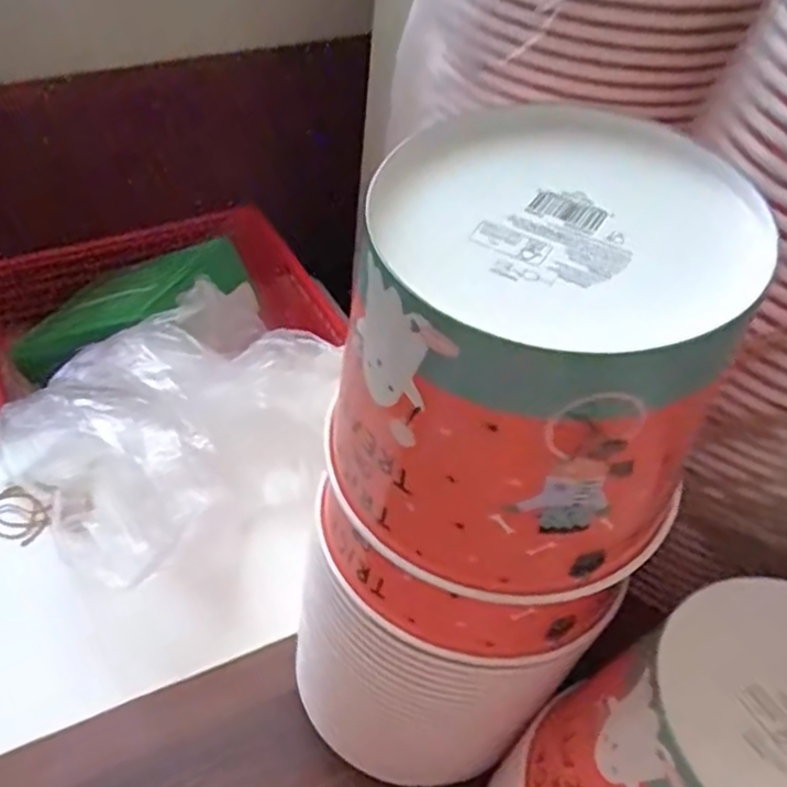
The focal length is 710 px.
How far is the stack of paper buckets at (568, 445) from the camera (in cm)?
35.5
